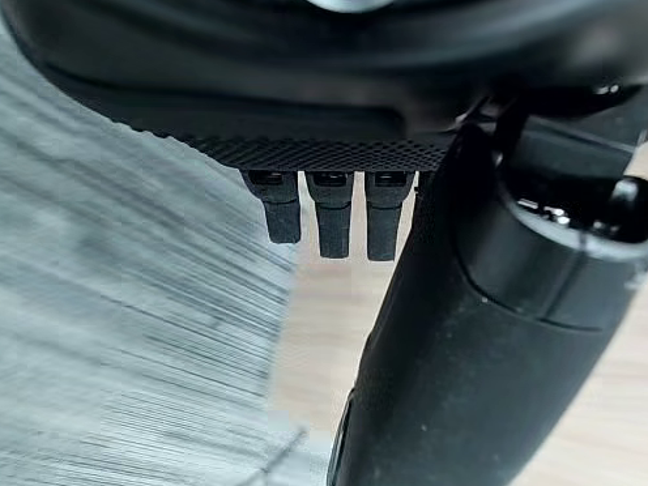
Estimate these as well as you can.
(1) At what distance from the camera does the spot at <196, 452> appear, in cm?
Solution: 65 centimeters
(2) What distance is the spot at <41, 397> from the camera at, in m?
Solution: 0.54 meters
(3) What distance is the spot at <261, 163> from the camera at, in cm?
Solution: 9 centimeters
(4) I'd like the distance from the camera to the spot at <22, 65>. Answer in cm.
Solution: 52 centimeters
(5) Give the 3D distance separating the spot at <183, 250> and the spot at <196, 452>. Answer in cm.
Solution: 31 centimeters
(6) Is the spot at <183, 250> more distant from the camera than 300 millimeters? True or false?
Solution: true
